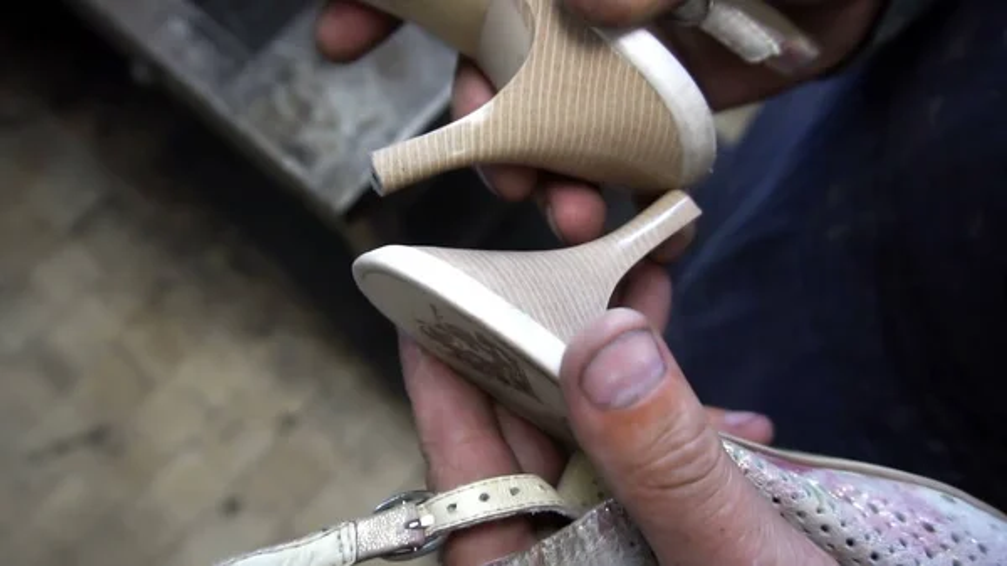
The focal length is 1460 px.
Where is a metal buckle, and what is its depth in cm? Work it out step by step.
Pixel: (412, 524)
Edges: (405, 492), (417, 556)
Apparent size = √((417 − 405)² + (556 − 492)²) = 65 px
Actual size ≈ 1.6 cm
Depth = focal length × actual size ÷ apparent size = 1460 × 1.6 ÷ 65 = 35.9 cm
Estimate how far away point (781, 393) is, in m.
0.444
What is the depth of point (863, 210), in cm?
41.4
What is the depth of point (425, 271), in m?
0.336
